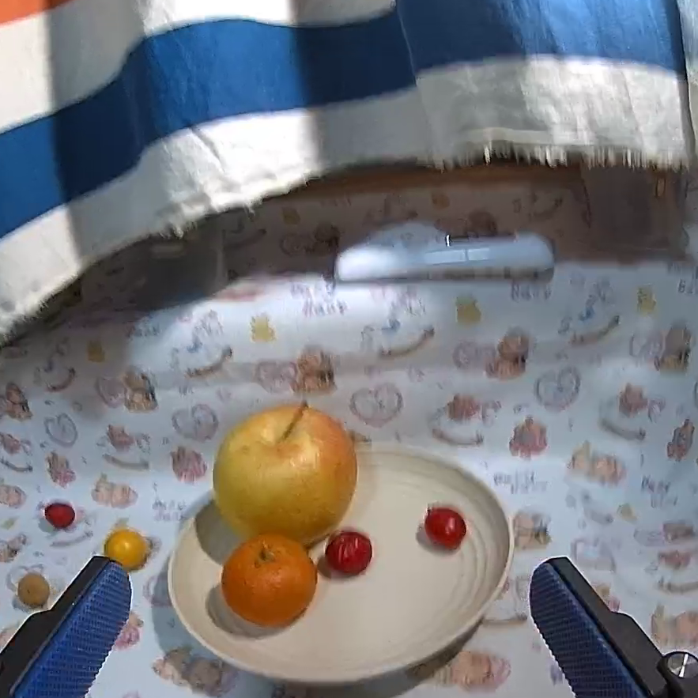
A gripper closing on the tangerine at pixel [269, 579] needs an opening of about 5 cm.
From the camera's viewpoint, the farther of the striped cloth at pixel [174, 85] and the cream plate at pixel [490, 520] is the cream plate.
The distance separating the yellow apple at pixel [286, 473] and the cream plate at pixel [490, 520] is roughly 12 cm.
